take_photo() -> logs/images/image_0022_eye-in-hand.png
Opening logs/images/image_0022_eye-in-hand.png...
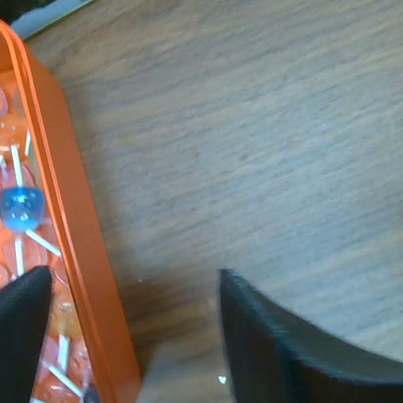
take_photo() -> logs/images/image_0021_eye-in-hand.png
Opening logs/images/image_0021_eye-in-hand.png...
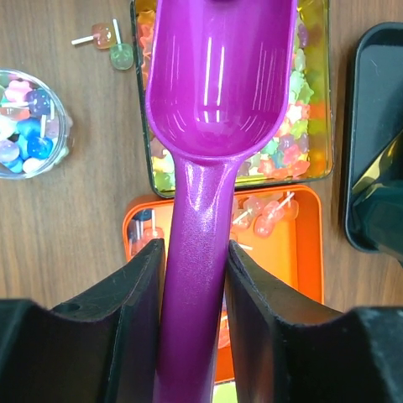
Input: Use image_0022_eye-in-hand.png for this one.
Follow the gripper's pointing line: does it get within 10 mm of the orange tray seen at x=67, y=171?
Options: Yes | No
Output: No
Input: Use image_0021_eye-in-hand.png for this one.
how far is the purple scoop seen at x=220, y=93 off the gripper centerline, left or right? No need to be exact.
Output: Right by 12 mm.
